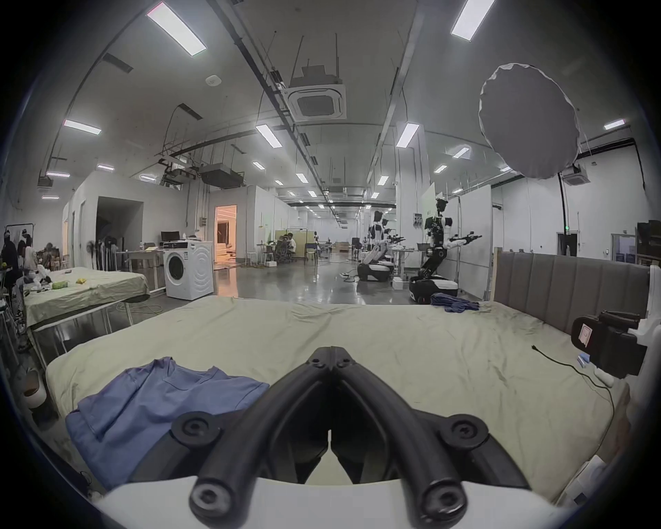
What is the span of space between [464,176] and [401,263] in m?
6.669

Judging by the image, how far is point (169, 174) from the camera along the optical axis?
502.7 cm

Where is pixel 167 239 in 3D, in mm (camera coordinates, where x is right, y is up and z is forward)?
(-5946, 936, 5481)

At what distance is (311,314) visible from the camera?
3.015 ft

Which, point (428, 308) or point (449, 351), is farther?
point (428, 308)

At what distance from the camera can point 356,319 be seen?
2.876 ft

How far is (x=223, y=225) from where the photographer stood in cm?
702.0

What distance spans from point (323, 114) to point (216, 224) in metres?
6.111

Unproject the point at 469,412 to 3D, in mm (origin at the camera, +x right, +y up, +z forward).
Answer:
(295, -313, 265)

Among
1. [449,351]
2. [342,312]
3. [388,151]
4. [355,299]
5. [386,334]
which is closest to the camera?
[449,351]

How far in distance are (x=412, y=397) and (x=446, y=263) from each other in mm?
4045

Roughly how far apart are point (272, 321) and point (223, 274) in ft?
15.988

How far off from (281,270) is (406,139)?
200.56 inches

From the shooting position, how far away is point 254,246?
6841 mm

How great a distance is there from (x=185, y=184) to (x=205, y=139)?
2552 mm

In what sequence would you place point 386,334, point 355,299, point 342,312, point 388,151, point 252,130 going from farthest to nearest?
point 388,151, point 252,130, point 355,299, point 342,312, point 386,334

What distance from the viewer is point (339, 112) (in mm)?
2905

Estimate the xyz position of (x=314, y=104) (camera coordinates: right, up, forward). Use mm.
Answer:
(-277, 2822, 2675)

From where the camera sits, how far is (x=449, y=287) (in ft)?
7.865

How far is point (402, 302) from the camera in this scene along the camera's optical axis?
2.741 m

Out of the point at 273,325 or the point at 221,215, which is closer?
the point at 273,325

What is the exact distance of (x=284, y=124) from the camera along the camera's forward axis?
369.7cm

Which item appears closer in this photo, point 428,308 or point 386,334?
point 386,334
